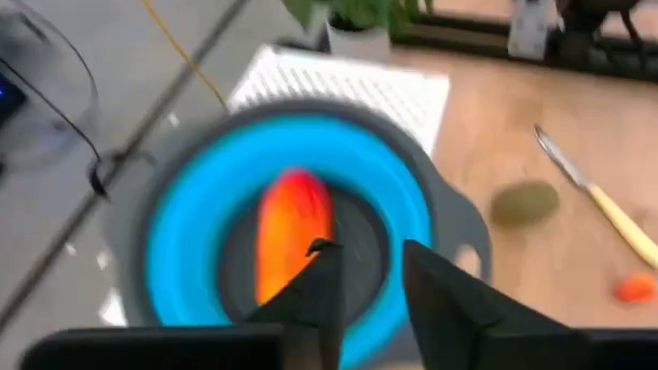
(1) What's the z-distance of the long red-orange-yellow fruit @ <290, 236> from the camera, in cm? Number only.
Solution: 23.2
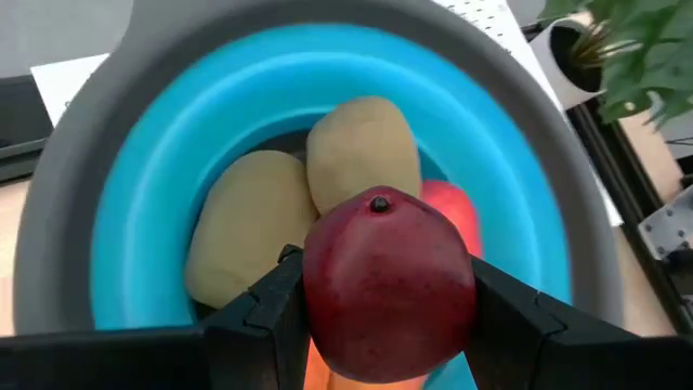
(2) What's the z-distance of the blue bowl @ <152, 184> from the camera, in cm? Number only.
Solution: 11.9
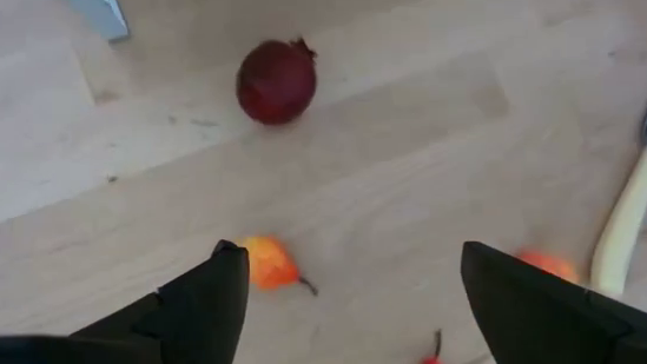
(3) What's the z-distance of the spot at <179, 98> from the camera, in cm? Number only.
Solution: 23.4
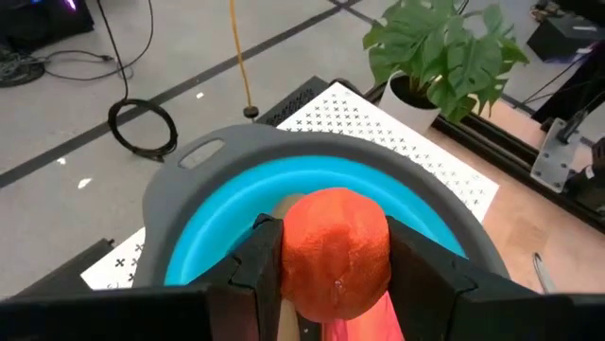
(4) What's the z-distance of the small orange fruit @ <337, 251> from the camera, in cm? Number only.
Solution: 8.7
